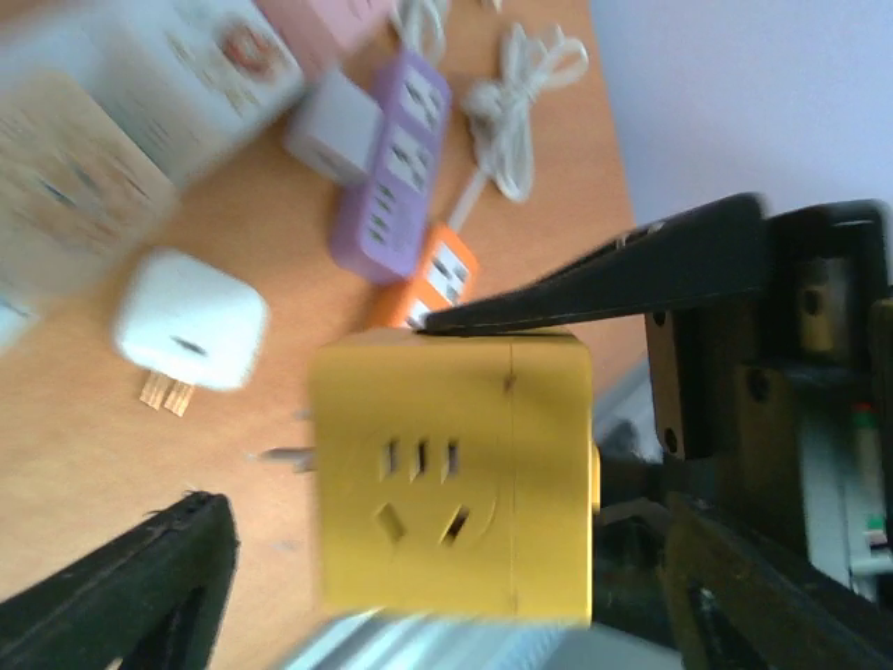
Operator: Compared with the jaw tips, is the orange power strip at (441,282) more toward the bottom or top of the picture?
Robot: Top
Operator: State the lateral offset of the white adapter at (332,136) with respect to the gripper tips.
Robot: Left: 2.8 inches
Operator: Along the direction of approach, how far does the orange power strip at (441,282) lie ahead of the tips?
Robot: 11.0 inches
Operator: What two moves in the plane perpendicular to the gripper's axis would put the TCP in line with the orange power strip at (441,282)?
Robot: Left: 0.2 inches, down: 2.4 inches
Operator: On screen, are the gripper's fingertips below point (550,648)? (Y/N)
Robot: N
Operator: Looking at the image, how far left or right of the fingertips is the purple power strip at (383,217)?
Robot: Left: 1.7 inches
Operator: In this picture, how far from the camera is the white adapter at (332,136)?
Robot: 12.8 inches
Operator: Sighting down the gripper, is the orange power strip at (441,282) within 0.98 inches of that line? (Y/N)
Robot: N
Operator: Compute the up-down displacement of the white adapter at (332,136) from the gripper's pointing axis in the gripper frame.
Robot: Up: 1.4 inches
